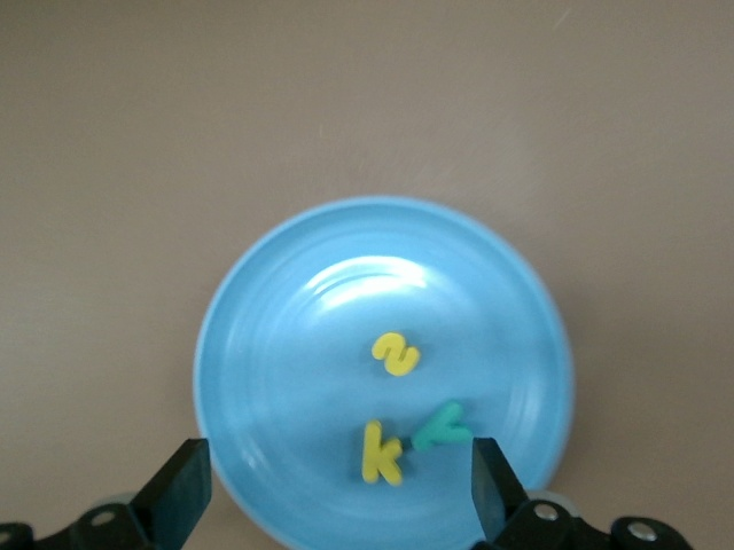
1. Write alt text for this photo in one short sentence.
Three colorful foam-like letter shapes lie on a blue plate on a plain tan surface, with black gripper fingers at the bottom edge.
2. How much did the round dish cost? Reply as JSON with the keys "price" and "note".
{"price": null, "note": "The photo doesn't show what the dish cost, so I can't tell."}
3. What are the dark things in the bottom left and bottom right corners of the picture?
The fingers of a gripper
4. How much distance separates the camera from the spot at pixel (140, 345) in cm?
26.9 cm
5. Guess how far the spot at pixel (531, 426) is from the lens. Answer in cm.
23.9 cm
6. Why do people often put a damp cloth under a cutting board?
It keeps the board from sliding around while they cut.
